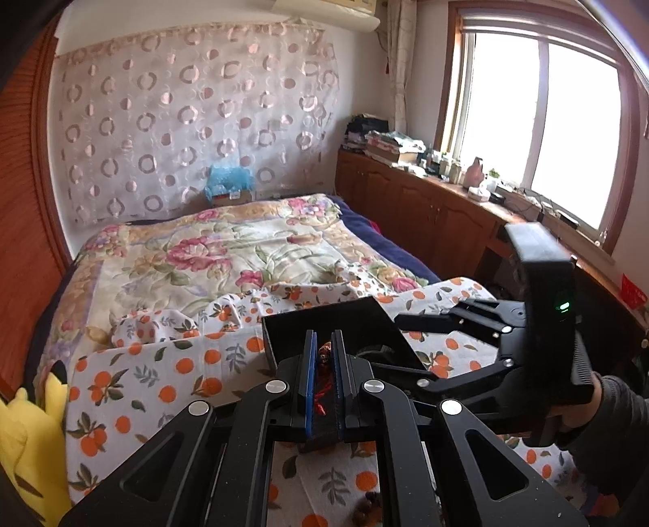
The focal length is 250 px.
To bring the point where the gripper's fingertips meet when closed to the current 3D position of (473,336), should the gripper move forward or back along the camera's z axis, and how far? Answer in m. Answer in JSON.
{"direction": "forward", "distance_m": 0.053}

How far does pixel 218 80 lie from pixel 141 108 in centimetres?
58.8

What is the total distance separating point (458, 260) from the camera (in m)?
1.31

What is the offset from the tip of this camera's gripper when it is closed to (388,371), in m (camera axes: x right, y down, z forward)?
(0.045, 0.032, 0.031)

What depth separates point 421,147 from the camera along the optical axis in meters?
1.58

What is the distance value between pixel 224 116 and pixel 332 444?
6.502ft

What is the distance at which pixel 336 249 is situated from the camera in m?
1.03

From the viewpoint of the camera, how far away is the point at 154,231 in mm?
1009

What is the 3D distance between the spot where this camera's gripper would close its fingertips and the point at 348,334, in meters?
0.15

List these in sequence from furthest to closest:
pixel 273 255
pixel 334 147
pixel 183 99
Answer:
pixel 334 147, pixel 183 99, pixel 273 255

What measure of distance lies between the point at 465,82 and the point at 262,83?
1.57m

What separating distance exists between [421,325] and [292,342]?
13.2 centimetres

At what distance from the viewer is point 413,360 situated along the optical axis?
22.0 centimetres

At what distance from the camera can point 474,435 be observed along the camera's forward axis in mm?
52

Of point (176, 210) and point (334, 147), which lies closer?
point (176, 210)

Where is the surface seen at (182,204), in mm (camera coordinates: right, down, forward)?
(-1098, -552, 1662)

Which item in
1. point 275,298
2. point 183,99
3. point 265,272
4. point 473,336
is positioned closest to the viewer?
point 473,336

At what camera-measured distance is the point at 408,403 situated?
0.07 m

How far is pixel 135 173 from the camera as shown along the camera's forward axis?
1.32 metres

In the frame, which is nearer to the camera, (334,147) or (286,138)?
(286,138)

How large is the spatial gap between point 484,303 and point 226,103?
6.430 ft

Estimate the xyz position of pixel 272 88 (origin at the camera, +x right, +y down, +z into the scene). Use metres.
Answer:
(-0.390, -1.420, 1.477)

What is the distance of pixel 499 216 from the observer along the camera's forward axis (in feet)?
3.38

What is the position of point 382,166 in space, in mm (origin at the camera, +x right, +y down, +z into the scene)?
(428, -798, 1669)

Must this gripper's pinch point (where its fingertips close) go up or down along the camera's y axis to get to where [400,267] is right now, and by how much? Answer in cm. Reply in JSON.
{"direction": "up", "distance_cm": 6.9}

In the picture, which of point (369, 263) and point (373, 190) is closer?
point (369, 263)

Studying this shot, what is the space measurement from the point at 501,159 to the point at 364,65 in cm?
141.5
